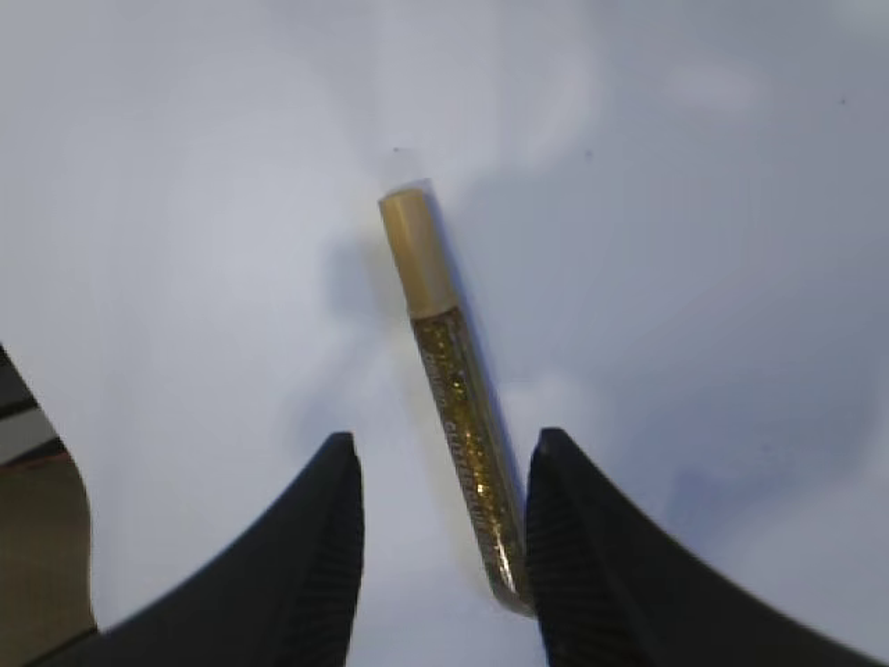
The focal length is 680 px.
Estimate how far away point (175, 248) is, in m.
0.183
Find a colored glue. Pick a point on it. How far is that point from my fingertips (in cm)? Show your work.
Where the fingertips would meet: pixel (440, 449), depth ≈ 12.1 cm
Colored glue: pixel (459, 403), depth ≈ 18.1 cm
Ahead = object depth - fingertip depth = 18.1 - 12.1 = 6.0 cm
Right of the fingertips ≈ 0.4 cm
Down from the fingertips ≈ 0.0 cm
Distance = sqrt(ahead^2 + right^2 + down^2) = sqrt(6.0^2 + 0.4^2 + 0.0^2) = 6.0 cm
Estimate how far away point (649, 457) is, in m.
0.196
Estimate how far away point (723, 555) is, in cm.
20.4
